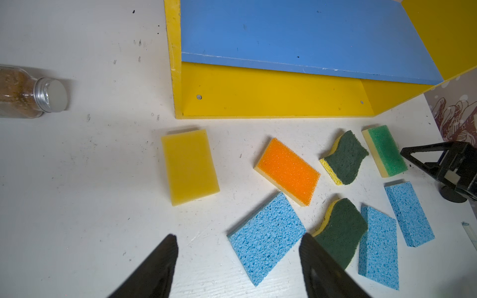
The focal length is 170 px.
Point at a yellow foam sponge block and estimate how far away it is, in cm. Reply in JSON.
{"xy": [189, 165], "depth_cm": 25.4}
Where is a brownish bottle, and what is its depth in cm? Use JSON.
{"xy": [45, 98], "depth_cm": 21.7}
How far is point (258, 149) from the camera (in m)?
0.329
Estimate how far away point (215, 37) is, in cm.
19.4
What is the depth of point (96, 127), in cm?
26.0
